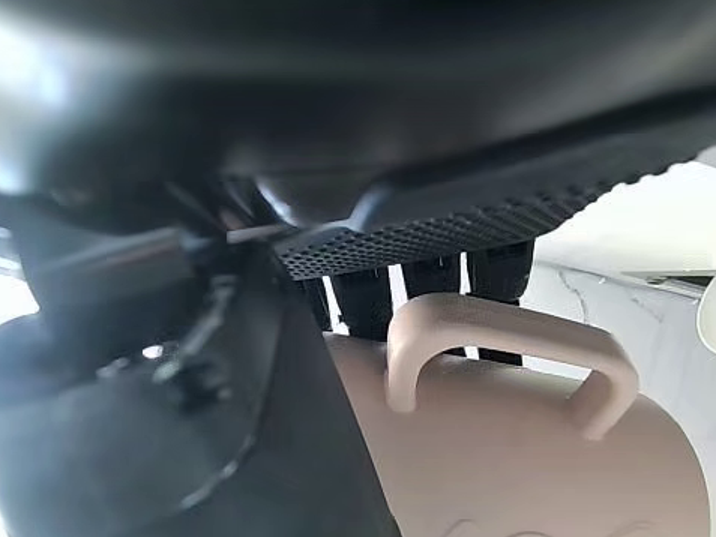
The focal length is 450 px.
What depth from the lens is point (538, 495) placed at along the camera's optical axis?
9.5 cm

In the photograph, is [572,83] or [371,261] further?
[371,261]

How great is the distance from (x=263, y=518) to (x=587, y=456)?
7.9cm

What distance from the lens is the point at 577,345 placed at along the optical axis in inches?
3.68

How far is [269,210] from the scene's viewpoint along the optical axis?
0.063 m

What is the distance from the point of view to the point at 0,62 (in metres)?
0.050

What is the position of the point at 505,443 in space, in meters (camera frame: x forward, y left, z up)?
(0.097, -0.033, -0.039)

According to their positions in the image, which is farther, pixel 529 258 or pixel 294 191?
pixel 529 258

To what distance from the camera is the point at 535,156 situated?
0.063 metres

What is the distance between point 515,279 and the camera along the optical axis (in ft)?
0.378

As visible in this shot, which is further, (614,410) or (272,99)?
(614,410)

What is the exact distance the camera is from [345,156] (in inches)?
2.34

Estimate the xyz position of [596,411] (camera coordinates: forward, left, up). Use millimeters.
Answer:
(98, -55, -33)

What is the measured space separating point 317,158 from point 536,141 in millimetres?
29

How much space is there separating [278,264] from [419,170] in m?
0.023

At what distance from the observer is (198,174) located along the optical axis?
5.9cm

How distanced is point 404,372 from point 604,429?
0.164 feet

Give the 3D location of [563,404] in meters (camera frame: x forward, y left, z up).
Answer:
(0.104, -0.050, -0.033)

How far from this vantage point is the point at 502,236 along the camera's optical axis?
84mm

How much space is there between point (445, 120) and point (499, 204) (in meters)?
0.018

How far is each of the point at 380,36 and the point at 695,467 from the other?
12.6cm
